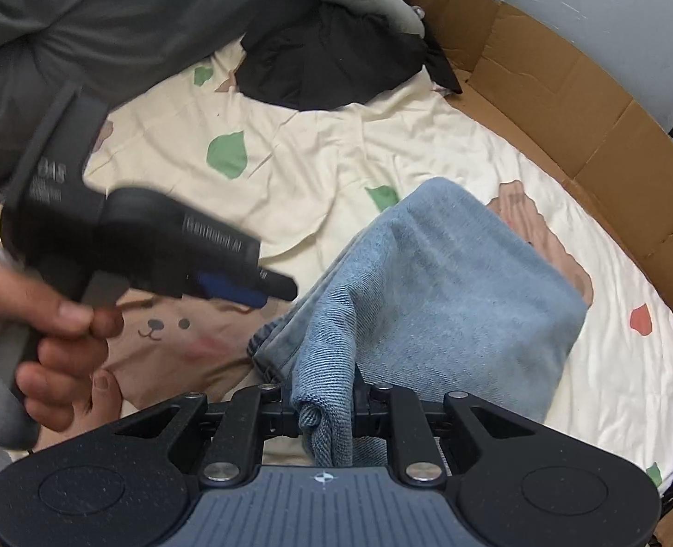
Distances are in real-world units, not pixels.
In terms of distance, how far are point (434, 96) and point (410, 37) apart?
110 mm

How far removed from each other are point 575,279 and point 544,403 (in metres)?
0.221

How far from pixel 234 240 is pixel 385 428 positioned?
116mm

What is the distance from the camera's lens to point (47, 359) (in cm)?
11.2

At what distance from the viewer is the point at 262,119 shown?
40.2 cm

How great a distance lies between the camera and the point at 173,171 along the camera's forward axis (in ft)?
1.164

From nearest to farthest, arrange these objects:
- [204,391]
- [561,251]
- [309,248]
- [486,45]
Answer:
[204,391] → [309,248] → [561,251] → [486,45]

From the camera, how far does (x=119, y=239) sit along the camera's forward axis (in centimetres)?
12.9

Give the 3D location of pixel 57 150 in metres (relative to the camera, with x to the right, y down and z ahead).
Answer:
(-0.125, -0.058, 0.110)

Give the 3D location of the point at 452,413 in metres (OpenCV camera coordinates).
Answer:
(0.029, 0.034, 0.077)

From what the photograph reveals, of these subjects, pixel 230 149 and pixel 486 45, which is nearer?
pixel 230 149

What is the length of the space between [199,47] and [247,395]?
56.1 cm

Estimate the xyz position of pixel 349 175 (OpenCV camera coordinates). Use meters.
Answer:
(0.016, -0.115, 0.395)

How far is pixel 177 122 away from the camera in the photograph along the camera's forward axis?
39.3 centimetres

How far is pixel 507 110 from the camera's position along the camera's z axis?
1.896 feet

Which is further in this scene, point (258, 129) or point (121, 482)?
point (258, 129)

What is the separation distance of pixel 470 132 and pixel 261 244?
381mm

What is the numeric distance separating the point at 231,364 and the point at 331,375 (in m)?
0.208

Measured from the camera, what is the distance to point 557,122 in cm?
50.2

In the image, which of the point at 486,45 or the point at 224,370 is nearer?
the point at 224,370

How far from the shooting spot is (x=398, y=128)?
44.7 cm

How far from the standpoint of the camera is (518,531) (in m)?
0.037

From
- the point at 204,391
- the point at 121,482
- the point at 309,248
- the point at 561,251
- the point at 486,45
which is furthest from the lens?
the point at 486,45
